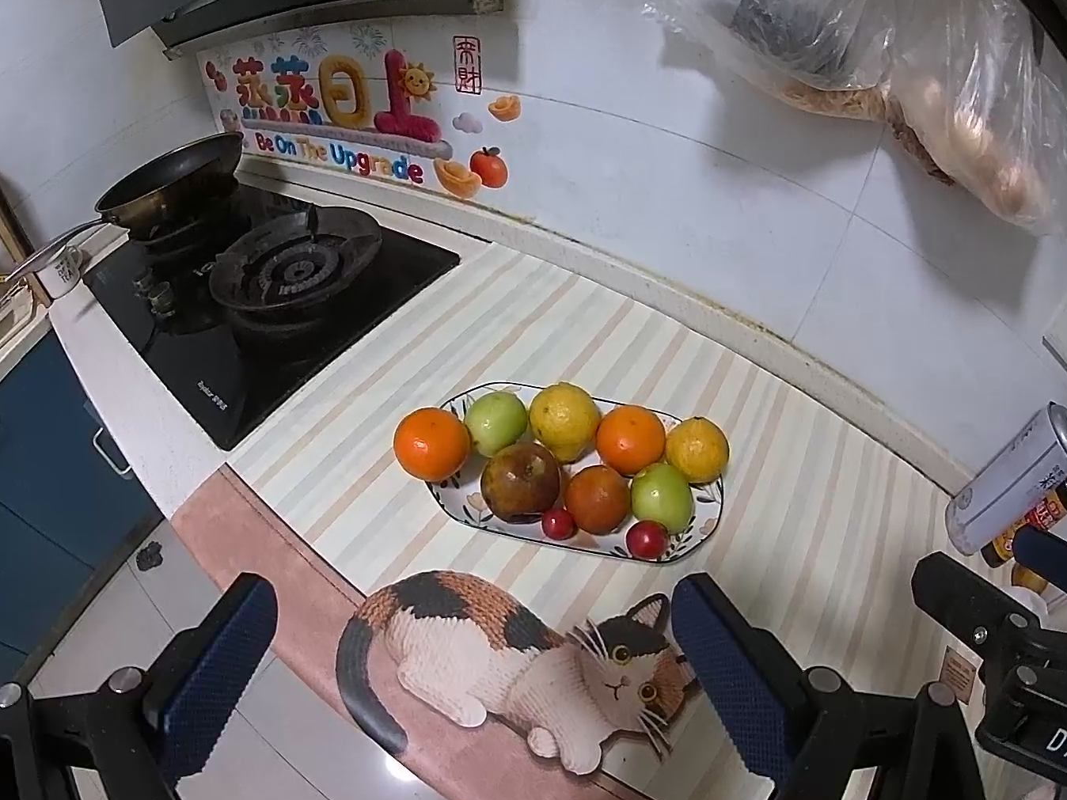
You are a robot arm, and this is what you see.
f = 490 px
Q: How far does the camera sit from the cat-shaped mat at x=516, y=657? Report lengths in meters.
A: 0.353
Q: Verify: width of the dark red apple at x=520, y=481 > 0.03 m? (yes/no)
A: yes
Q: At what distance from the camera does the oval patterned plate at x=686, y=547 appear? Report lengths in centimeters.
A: 37.1
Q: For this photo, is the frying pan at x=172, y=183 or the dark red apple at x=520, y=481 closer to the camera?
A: dark red apple
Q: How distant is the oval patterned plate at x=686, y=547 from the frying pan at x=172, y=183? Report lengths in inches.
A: 34.1
